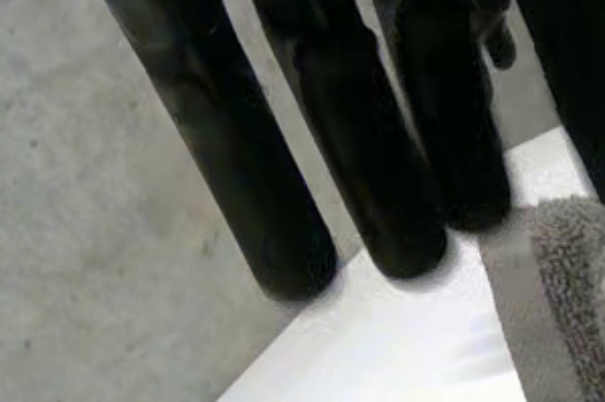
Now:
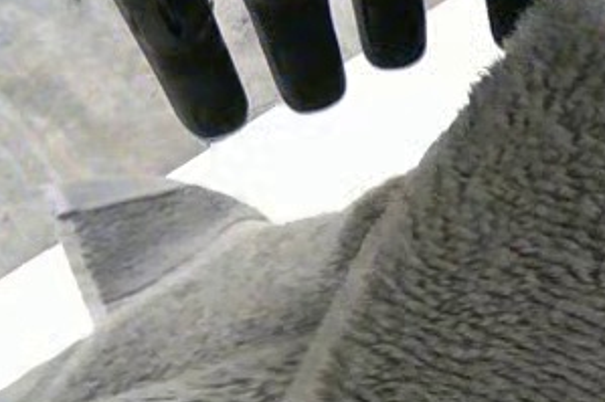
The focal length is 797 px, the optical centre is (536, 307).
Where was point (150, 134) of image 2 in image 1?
out of view
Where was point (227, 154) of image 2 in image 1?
out of view
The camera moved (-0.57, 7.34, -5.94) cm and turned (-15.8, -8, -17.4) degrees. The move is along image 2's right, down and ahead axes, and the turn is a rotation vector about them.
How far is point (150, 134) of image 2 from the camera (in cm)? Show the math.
Match in image 1: out of view, so can't triangulate
Estimated depth ~ 69.3 cm
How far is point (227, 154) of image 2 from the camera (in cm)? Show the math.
Match in image 1: out of view, so can't triangulate
Estimated depth ~ 65.9 cm
